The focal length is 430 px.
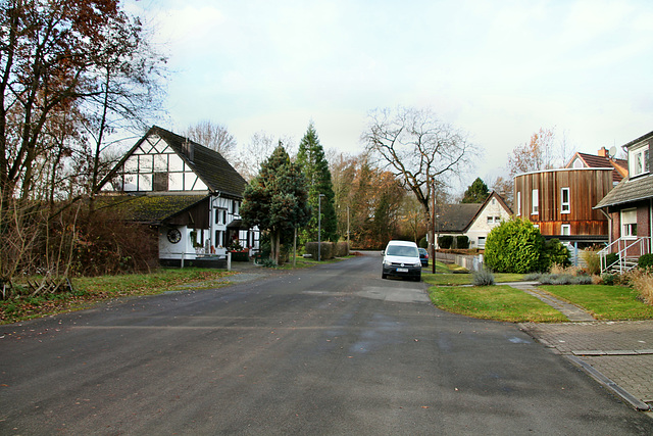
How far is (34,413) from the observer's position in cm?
433

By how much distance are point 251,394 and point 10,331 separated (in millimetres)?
6107

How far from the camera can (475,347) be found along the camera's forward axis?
7684mm

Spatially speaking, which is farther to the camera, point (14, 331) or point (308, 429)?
point (14, 331)

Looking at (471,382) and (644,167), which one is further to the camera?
(644,167)

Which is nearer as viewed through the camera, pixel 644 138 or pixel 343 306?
pixel 343 306

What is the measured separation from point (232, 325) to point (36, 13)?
13521 mm

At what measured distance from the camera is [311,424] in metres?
4.18

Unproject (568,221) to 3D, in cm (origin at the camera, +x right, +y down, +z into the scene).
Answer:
(1781, 23, 3169)

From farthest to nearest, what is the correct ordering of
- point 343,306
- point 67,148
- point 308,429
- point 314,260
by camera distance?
1. point 314,260
2. point 67,148
3. point 343,306
4. point 308,429

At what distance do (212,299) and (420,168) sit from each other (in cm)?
3292

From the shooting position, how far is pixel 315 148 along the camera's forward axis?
2371 inches

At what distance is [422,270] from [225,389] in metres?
28.4

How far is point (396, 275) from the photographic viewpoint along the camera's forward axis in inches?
844

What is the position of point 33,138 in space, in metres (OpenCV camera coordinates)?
(-10.51, -2.85, 15.44)

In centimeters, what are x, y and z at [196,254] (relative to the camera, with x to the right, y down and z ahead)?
(-846, 239, 2805)

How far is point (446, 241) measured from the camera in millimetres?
63000

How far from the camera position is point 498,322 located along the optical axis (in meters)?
10.5

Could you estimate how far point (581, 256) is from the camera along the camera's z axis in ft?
71.4

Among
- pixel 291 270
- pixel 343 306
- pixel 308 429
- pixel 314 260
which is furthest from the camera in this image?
pixel 314 260

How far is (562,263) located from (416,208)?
49210 millimetres

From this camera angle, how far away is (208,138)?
52.2m

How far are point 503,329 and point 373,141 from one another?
112 feet
